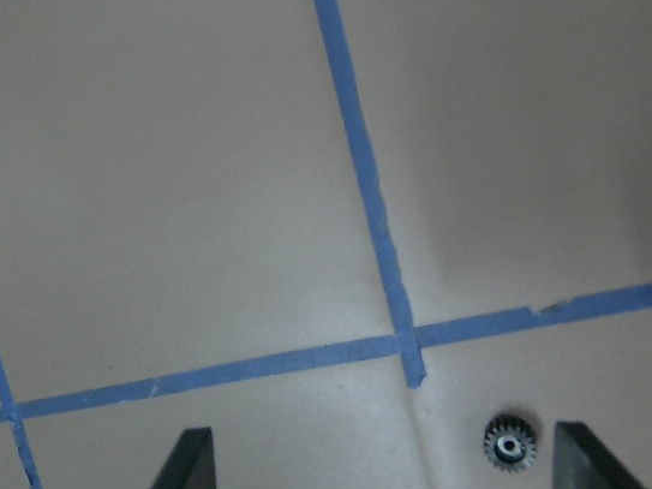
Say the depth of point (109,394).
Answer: Looking through the camera, point (109,394) is about 0.308 metres away.
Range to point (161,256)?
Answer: The range from the camera to point (161,256) is 0.285 metres.
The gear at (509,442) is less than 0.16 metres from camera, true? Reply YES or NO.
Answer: NO
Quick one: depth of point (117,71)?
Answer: Relative to the camera, point (117,71) sits at a depth of 0.277 metres.
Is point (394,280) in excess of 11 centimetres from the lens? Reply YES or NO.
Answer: YES
